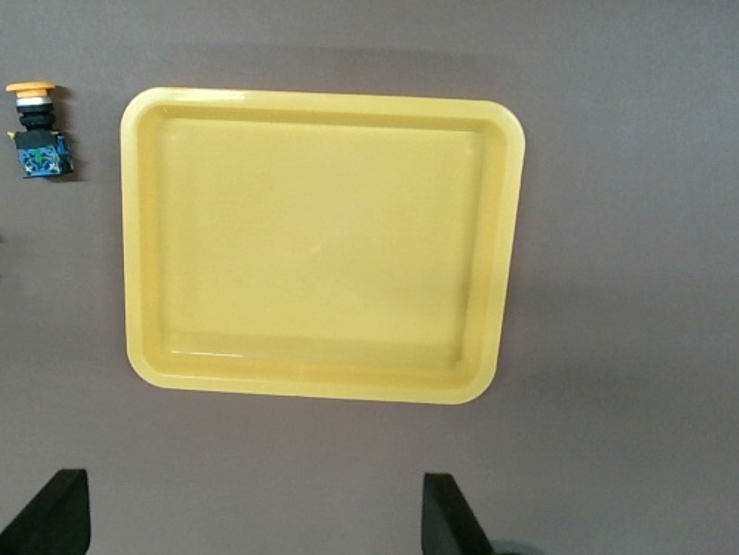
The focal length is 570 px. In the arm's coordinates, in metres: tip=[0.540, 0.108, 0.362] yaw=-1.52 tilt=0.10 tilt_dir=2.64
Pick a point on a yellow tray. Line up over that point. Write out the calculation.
Yellow tray: at (320, 241)
Where the gripper would land: (306, 263)
Error right in the picture ≈ 0.013 m
Error up in the picture ≈ 0.020 m
Picture right, in the arm's axes = (cos(yaw), sin(yaw)) = (cos(-1.52), sin(-1.52)) = (0.051, -0.999)
Picture up, in the arm's axes = (-sin(yaw), cos(yaw)) = (0.999, 0.051)
Move = error right × picture right + error up × picture up = 0.013 × (0.051, -0.999) + 0.020 × (0.999, 0.051) = (0.021, -0.012) m
Target = tip + move = (0.540, 0.108) + (0.021, -0.012) = (0.561, 0.096) m
Length of the move = √(0.021² + (-0.012)²) = 0.024 m
Lined up before the move (within 0.02 m)? 0.024 ≥ 0.02, so no
